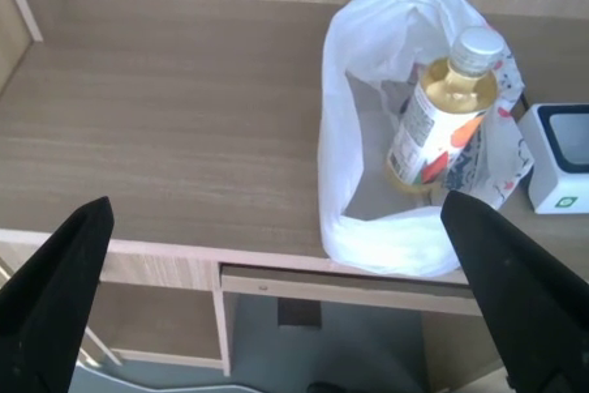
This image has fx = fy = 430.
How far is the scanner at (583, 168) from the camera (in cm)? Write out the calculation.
Physical size ≈ 12.0 cm
Edges: (582, 103), (585, 213)
Apparent size = sqrt((585 - 582)^2 + (213 - 103)^2) = 110 px
Depth = focal length * physical size / apparent size = 430 * 12.0 / 110 = 46.9 cm
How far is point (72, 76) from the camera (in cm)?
57.6
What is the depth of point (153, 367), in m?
1.050
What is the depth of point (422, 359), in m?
1.057
